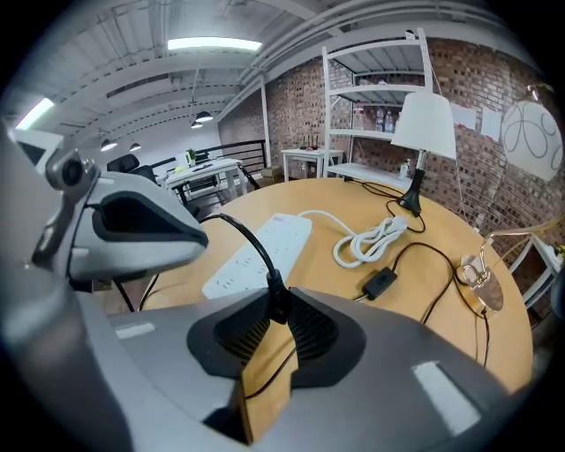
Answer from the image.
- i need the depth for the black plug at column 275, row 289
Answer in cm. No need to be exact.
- 10 cm
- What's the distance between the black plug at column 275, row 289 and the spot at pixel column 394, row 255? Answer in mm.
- 247 mm
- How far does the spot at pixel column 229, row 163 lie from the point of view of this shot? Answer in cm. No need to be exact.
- 124 cm
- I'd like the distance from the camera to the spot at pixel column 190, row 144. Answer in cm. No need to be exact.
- 374 cm
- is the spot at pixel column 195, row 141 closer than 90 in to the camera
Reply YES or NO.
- NO
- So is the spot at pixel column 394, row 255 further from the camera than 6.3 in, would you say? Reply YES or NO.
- YES
